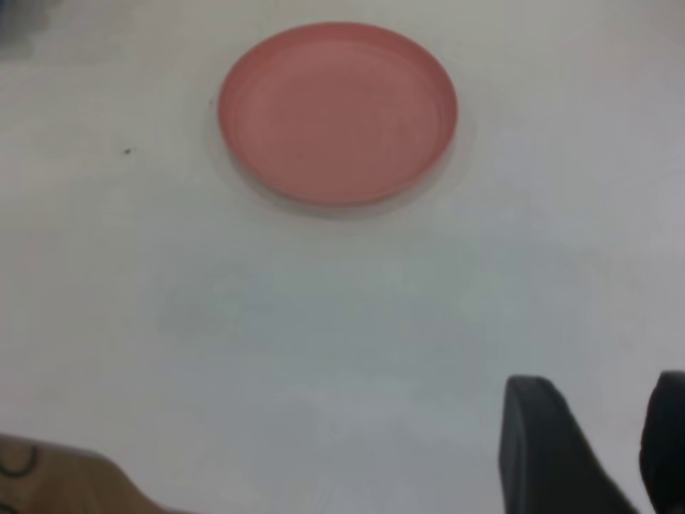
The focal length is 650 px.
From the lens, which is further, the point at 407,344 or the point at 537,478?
the point at 407,344

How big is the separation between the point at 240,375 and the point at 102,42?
14.67 inches

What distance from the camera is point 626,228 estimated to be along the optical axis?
1.688 ft

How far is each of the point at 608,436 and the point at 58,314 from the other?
1.290 feet

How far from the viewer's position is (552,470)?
89 millimetres

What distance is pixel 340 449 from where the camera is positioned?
42.8cm

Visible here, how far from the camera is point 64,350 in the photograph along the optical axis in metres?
0.467

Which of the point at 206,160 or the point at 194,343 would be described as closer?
the point at 194,343

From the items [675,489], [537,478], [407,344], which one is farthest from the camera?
[407,344]

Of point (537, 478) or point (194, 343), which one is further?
point (194, 343)

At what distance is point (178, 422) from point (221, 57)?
1.150ft

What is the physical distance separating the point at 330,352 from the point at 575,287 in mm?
190

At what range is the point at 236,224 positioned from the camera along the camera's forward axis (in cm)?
52.1

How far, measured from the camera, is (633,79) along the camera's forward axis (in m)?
0.597

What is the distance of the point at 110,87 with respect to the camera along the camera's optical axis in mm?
599

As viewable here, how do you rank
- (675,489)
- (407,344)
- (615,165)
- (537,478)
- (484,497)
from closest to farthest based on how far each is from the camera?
(537,478), (675,489), (484,497), (407,344), (615,165)

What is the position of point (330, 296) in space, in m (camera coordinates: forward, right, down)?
(0.487, -0.005, 0.025)

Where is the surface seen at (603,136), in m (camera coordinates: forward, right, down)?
(0.563, 0.228, -0.108)

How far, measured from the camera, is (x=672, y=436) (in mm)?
117

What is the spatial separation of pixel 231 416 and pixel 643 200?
36.3 centimetres

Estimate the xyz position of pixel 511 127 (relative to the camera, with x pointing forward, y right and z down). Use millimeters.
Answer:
(570, 152, -117)

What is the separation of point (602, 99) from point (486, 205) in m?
0.163

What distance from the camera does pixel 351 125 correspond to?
566 millimetres
